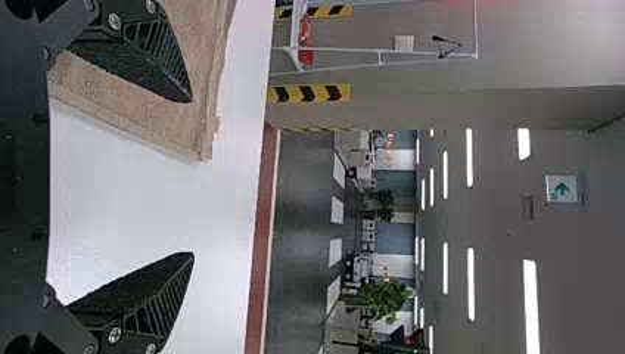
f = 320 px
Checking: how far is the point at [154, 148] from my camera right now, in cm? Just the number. 34.3
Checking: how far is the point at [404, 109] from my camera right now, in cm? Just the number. 243.4
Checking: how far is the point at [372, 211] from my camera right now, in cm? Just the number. 1188.1
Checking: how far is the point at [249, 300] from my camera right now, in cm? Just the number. 277.2
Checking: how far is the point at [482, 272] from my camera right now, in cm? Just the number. 526.3
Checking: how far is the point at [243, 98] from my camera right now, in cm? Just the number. 55.9
